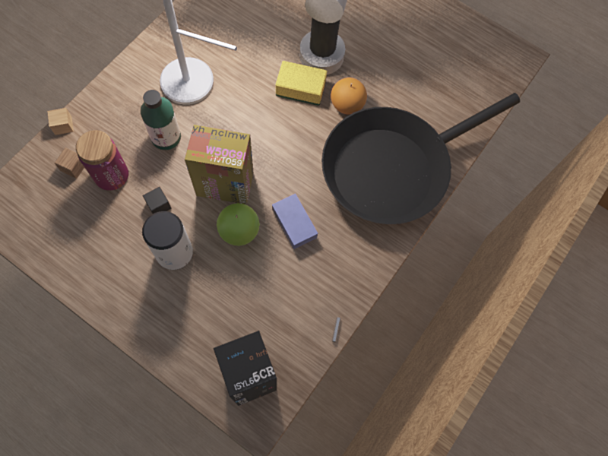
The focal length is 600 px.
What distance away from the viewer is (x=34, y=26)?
226.7 centimetres

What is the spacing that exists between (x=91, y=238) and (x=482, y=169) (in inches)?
58.70

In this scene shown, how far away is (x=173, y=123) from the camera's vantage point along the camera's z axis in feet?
3.55

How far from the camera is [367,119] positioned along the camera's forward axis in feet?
3.77

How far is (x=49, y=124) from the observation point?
1.11 m

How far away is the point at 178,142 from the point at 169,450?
3.438 feet

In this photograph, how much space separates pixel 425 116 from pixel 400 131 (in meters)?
0.07

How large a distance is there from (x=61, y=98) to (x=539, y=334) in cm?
185.0

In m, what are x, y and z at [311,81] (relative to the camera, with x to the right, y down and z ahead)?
(0.015, -0.284, 1.158)

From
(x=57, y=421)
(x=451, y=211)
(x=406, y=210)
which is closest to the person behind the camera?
(x=406, y=210)

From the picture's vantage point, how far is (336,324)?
3.380 feet

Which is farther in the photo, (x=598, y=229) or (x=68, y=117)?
(x=598, y=229)

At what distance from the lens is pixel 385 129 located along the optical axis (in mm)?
1169

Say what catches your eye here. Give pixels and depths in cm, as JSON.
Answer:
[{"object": "jar", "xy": [102, 159], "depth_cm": 99.9}, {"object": "block", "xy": [69, 163], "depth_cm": 108.3}, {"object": "box", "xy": [246, 368], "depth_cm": 82.0}]

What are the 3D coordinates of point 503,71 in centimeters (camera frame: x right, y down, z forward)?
(41.2, -32.2, 123.3)

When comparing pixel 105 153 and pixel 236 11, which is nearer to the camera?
pixel 105 153

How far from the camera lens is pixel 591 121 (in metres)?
2.22

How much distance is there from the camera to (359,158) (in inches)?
45.11
